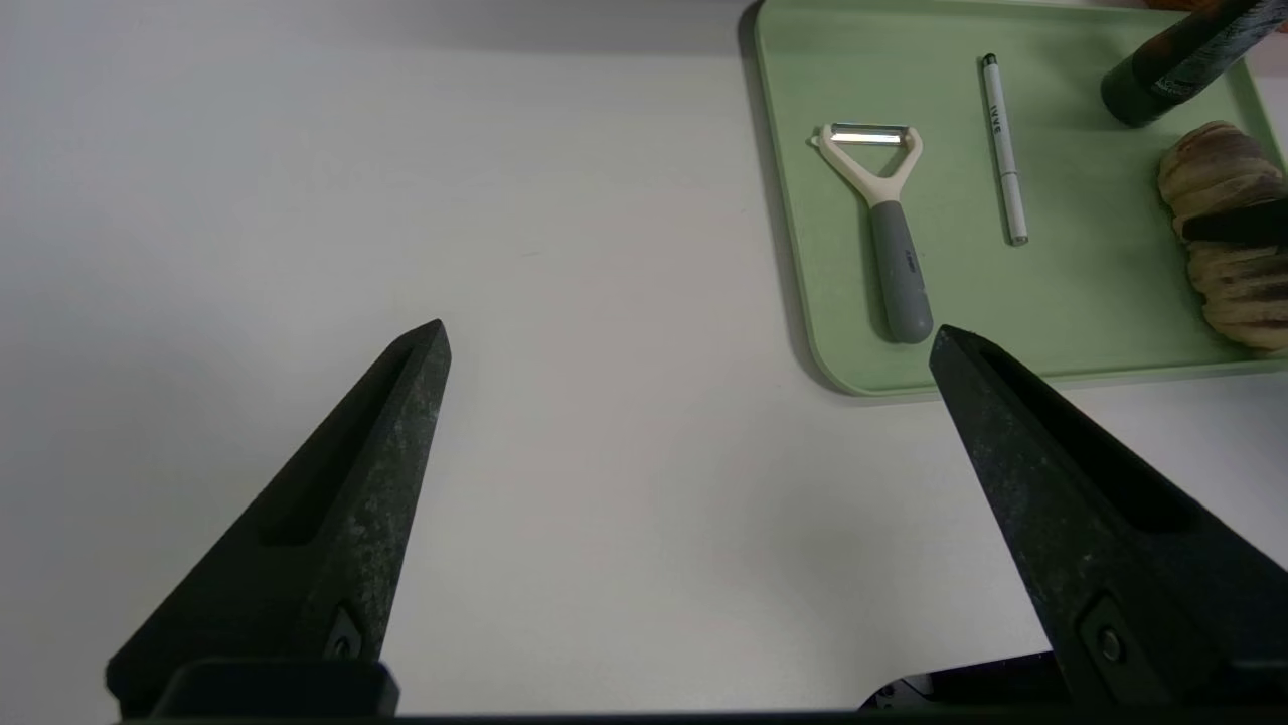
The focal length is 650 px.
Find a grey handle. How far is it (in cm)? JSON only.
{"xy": [910, 318], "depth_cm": 35.3}
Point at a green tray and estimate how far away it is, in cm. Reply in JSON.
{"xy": [1080, 298], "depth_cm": 40.2}
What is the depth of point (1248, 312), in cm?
39.0
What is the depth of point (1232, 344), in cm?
41.5
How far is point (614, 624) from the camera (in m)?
0.31
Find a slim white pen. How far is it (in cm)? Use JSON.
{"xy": [1008, 172], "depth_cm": 41.1}
